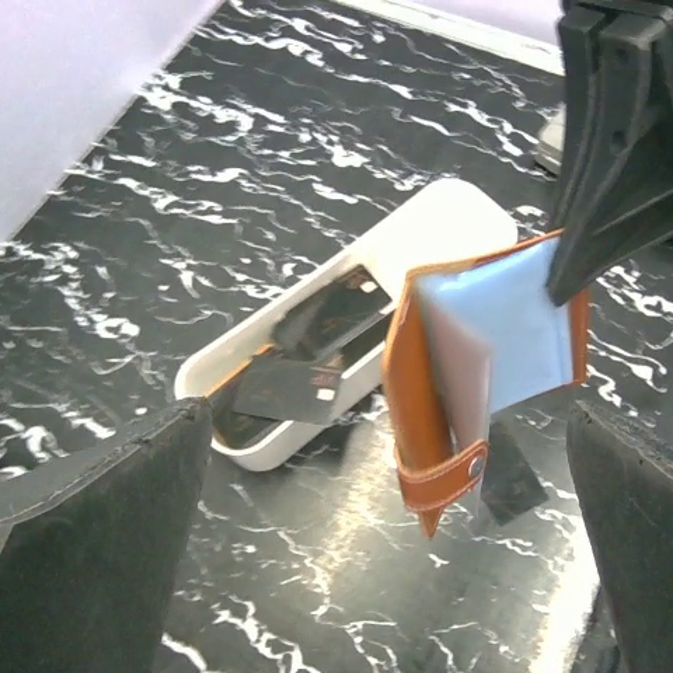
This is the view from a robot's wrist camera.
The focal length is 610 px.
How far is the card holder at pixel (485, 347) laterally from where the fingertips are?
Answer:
3.9 centimetres right or so.
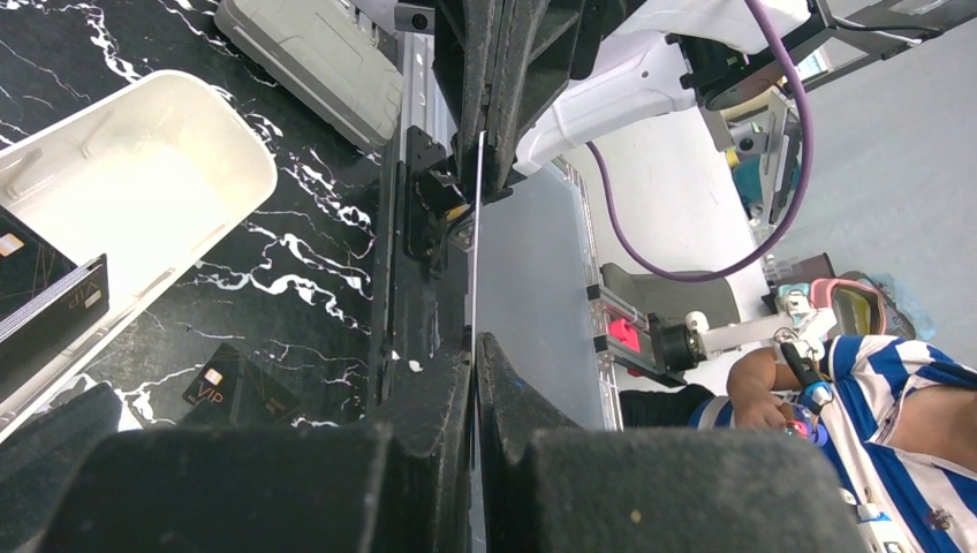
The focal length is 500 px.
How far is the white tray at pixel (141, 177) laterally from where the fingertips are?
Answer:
25.2 centimetres left or so.
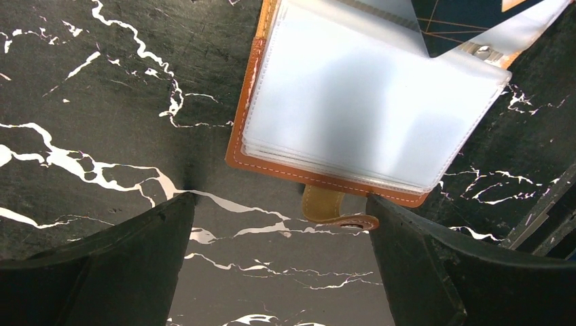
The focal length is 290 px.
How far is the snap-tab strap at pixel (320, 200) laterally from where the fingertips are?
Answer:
2.1 centimetres right or so.
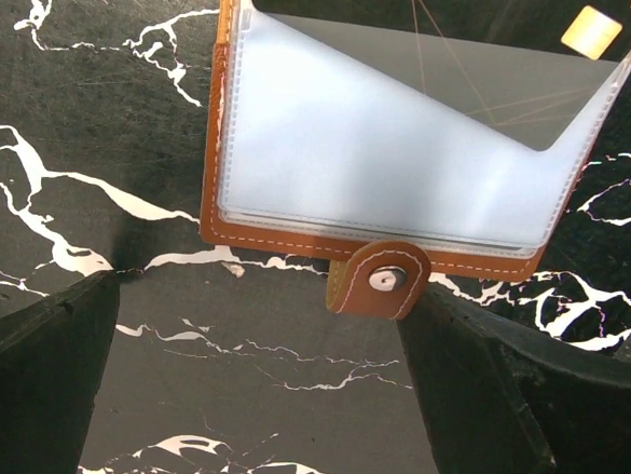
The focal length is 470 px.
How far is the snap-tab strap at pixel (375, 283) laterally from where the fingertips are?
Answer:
3.2 centimetres right or so.
